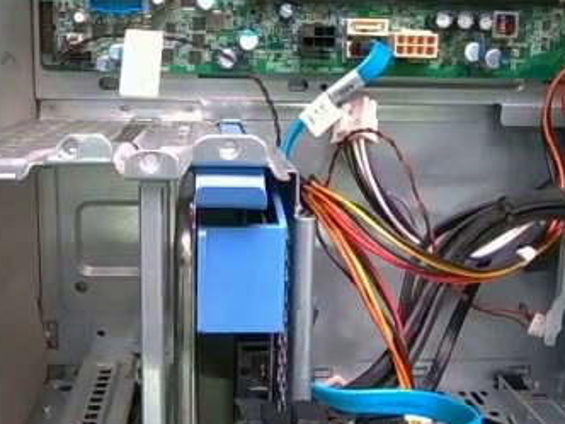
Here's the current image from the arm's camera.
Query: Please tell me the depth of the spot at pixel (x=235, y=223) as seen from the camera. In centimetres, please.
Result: 16.0 cm
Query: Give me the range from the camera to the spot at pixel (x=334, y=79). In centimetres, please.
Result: 30.1 cm
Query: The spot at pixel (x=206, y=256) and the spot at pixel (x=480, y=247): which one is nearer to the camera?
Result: The spot at pixel (x=206, y=256)
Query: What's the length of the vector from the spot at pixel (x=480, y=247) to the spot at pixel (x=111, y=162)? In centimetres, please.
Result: 17.2 cm
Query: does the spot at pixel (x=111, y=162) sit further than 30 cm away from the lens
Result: No
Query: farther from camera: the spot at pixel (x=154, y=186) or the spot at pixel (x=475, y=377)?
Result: The spot at pixel (x=475, y=377)
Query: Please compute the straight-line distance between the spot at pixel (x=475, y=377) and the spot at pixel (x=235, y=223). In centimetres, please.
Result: 22.8 cm
